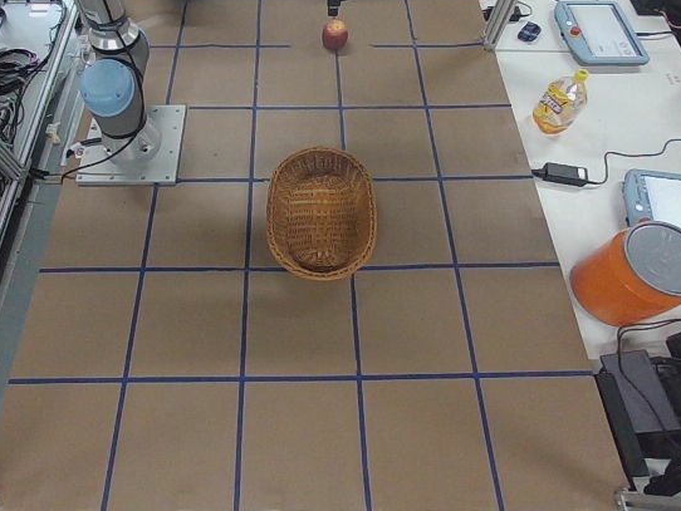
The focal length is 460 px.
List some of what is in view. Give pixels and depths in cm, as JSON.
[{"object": "woven wicker basket", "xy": [322, 217], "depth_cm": 110.6}, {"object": "dark blue small pouch", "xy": [528, 34], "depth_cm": 152.0}, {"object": "orange bucket with grey lid", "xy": [635, 274], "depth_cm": 92.0}, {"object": "black power adapter", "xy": [571, 175], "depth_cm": 125.4}, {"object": "yellow juice bottle", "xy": [564, 98], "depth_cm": 124.9}]
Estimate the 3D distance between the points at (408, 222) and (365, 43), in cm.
62.6
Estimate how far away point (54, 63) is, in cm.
230.0
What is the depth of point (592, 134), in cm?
134.6
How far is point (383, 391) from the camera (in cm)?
93.3
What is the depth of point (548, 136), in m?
1.335
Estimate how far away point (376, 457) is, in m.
0.873
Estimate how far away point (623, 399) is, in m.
0.920
